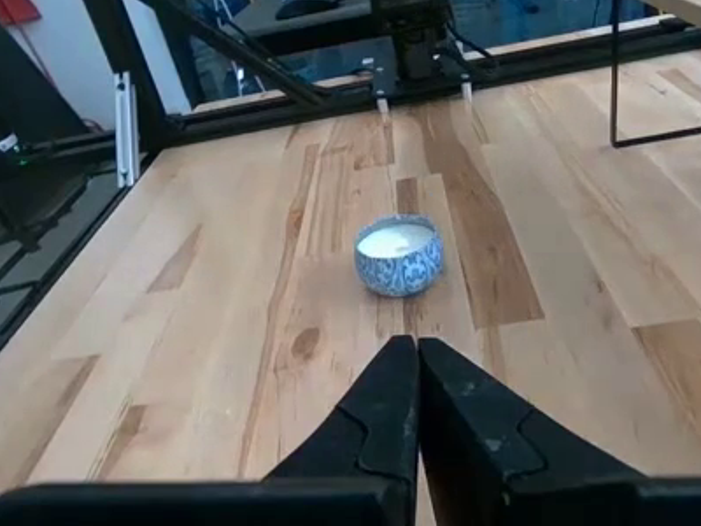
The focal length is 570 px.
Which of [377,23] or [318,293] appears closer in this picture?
[318,293]

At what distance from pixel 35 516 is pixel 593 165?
1.729 ft

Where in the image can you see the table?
(395, 323)

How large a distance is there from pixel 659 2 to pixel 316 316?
31.8 centimetres

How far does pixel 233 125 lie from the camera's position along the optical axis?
768 mm

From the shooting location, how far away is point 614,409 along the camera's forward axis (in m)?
0.282

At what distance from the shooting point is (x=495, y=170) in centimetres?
52.7

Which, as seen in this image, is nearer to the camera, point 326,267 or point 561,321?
point 561,321

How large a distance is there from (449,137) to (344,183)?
0.131m

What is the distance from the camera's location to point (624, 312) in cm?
33.7

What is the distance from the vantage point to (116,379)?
390 millimetres

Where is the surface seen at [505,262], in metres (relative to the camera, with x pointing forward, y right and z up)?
(0.406, 0.112, 0.001)

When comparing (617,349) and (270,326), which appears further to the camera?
(270,326)

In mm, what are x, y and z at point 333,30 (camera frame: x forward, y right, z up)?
(1050, -30, 430)

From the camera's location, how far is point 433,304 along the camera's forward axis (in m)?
0.384

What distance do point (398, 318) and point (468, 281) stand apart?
0.059m

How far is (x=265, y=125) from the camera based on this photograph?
762 millimetres

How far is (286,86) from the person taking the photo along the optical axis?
73.4cm
